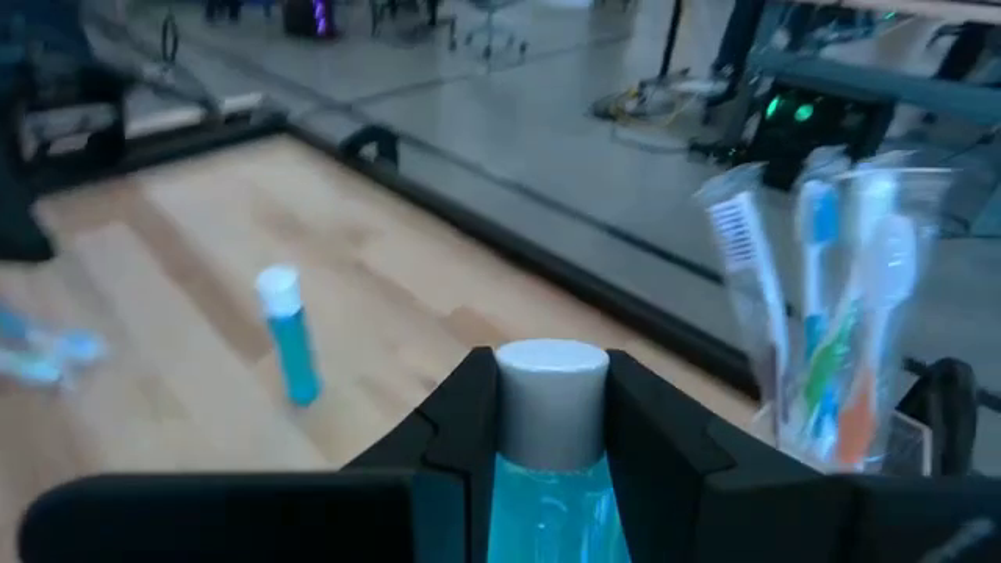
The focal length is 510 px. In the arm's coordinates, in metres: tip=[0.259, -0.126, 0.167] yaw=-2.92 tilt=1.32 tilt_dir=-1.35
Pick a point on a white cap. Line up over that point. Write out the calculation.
White cap: pixel (551, 383)
Going straight down, the gripper lands at: (550, 369)
Error right in the image: about -0.002 m
Error up in the image: about -0.016 m
Image right, in the arm's axes = (cos(yaw), sin(yaw)) = (cos(-2.92), sin(-2.92)) = (-0.976, -0.220)
Image up, in the arm's axes = (-sin(yaw), cos(yaw)) = (0.220, -0.976)
Move = error right * image right + error up * image up = -0.002 * (-0.976, -0.220) + (-0.016) * (0.220, -0.976) = (-0.002, 0.016) m
Goal = tip + move = (0.259, -0.126) + (-0.002, 0.016) = (0.257, -0.110) m
Length of the move = sqrt((-0.002)^2 + 0.016^2) = 0.016 m
Lined up before moving (within 0.02 m)? 0.016 < 0.02, so yes
